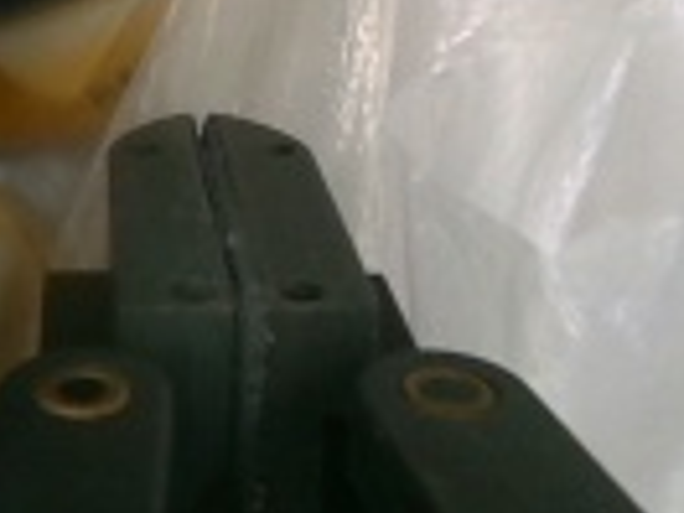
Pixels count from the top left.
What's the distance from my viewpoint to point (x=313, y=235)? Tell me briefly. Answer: Estimated at 88 mm.
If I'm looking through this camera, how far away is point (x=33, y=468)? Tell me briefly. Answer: Point (x=33, y=468) sits about 63 mm away.
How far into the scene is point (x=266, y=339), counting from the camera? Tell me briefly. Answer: I'd estimate 80 mm.
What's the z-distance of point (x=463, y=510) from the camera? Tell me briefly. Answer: Roughly 65 mm from the viewpoint.
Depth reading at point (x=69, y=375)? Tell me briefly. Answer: The camera is 72 mm from point (x=69, y=375).
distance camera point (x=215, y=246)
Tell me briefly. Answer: Looks like 86 mm.
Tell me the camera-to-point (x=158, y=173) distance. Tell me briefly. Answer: It's 93 mm away.
